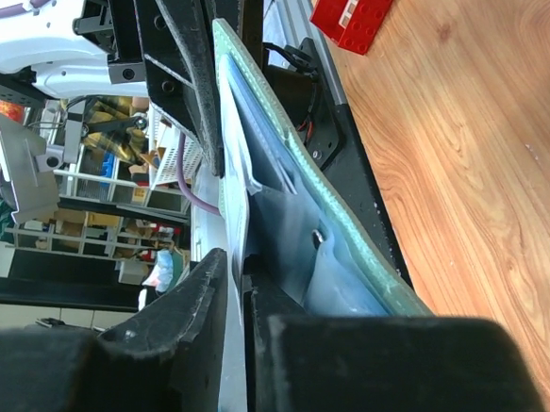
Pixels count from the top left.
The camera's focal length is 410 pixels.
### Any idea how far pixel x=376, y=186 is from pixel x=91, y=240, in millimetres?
5204 mm

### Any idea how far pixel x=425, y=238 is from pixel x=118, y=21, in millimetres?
247 mm

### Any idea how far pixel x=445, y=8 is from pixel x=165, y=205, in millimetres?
4119 mm

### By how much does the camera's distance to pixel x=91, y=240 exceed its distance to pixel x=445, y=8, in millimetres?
4640 mm

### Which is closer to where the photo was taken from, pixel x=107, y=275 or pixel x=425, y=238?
Pixel x=425, y=238

